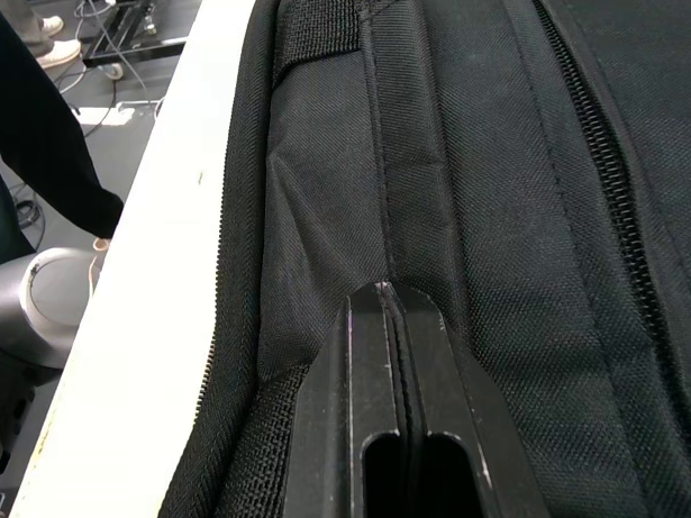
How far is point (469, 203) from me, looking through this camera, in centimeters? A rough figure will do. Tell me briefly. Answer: Point (469, 203) lies at roughly 10 centimeters from the camera.
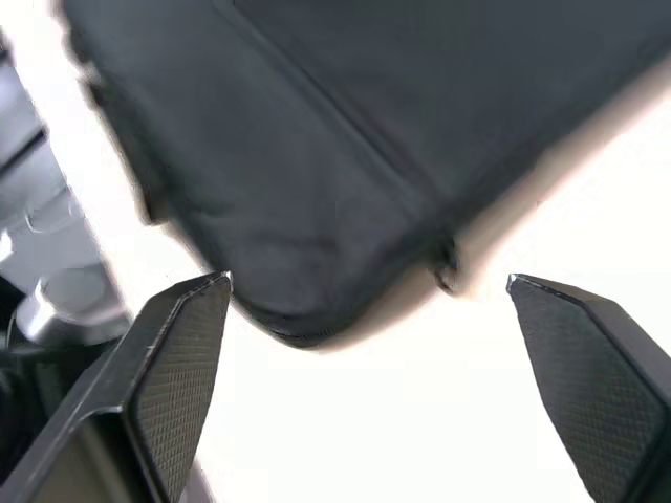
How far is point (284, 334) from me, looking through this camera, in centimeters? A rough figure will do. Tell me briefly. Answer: Point (284, 334) lies at roughly 20 centimeters from the camera.
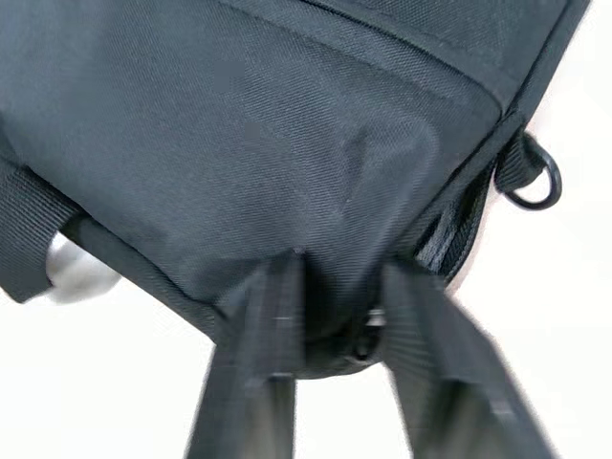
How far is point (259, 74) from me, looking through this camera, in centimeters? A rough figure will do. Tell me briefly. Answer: Point (259, 74) lies at roughly 10 centimeters from the camera.
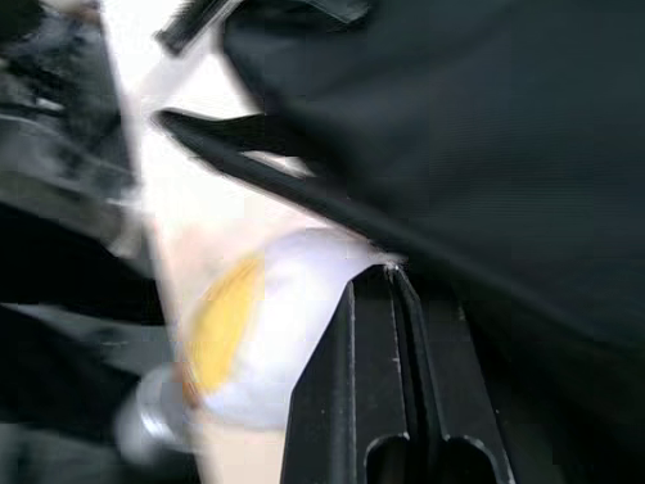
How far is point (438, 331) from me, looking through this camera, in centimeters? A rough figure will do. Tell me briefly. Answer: Point (438, 331) lies at roughly 7 centimeters from the camera.
